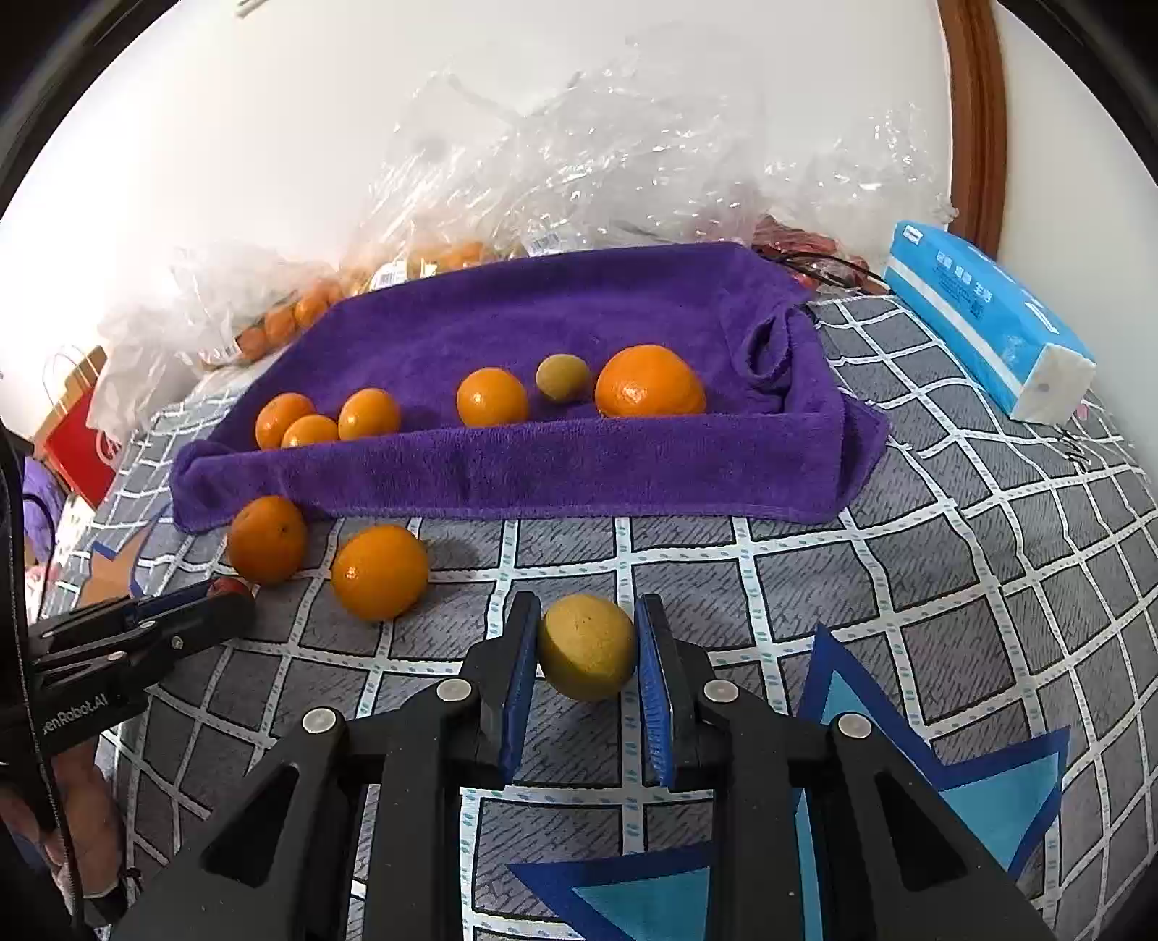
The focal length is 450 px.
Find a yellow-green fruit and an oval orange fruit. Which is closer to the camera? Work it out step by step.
Yellow-green fruit: at (585, 635), depth ≈ 10.2 cm
Oval orange fruit: at (645, 380), depth ≈ 15.6 cm
Comparison: 10.2 < 15.6
Closer: yellow-green fruit
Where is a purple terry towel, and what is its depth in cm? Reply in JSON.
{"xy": [782, 446], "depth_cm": 13.7}
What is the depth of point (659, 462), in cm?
14.7
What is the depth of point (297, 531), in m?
0.163
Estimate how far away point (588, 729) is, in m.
0.112
